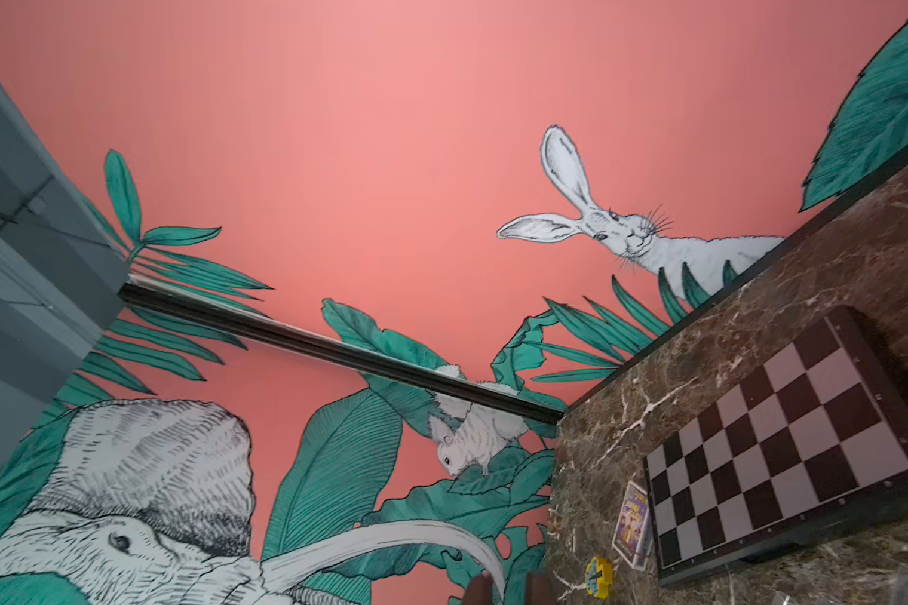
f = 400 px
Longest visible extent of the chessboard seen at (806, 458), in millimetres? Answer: approximately 270 millimetres
